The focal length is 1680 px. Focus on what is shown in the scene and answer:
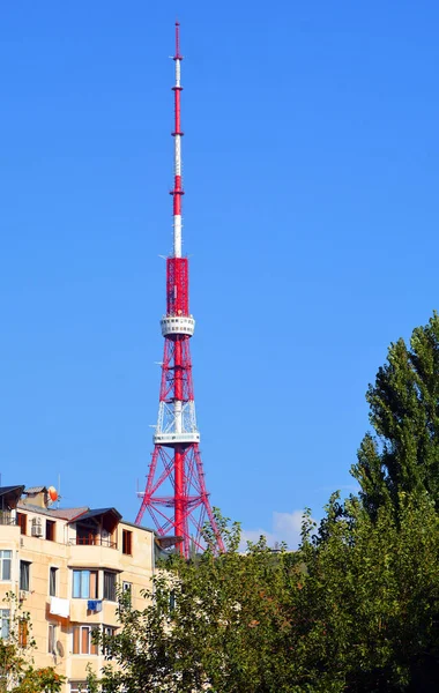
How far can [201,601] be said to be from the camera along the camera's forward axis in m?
53.6

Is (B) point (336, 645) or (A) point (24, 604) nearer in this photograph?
(B) point (336, 645)

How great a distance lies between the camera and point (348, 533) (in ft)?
187

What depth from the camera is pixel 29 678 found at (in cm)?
5050

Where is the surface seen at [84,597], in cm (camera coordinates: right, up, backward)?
(-609, -1137, -7581)

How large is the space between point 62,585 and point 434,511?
19813mm

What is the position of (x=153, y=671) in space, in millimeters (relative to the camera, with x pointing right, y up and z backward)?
(-2087, -10218, -52656)

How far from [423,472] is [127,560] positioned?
1880 cm

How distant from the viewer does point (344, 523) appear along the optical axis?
57.1 meters

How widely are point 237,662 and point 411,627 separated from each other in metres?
6.14

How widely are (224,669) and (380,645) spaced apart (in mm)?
5437

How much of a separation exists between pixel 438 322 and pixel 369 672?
20385mm

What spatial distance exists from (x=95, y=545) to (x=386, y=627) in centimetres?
2494

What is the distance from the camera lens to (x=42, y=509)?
76.6 m

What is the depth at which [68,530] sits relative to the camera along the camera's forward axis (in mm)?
76438

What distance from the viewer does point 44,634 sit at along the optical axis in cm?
7312

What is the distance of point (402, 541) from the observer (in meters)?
56.8

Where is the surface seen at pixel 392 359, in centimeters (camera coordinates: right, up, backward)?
(723, -56, -7019)

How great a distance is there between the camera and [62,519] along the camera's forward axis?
76062 mm

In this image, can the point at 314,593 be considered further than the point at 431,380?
No

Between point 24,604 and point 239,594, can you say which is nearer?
point 239,594
